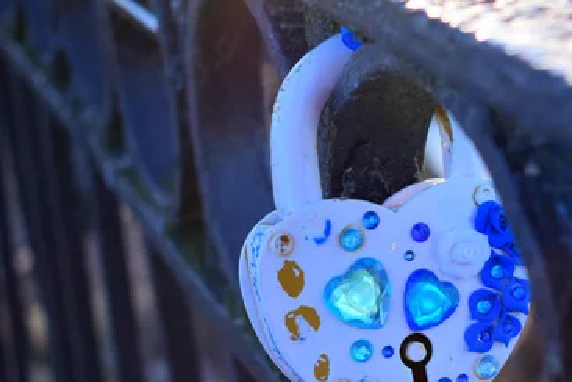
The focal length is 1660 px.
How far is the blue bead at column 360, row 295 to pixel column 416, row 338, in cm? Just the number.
1.9
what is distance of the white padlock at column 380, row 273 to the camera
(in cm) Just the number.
39.6
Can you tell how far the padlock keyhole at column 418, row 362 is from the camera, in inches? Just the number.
16.0
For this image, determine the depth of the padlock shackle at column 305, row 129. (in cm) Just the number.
41.3
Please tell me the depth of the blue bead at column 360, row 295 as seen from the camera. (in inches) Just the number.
15.7
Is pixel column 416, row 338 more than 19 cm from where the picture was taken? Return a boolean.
True
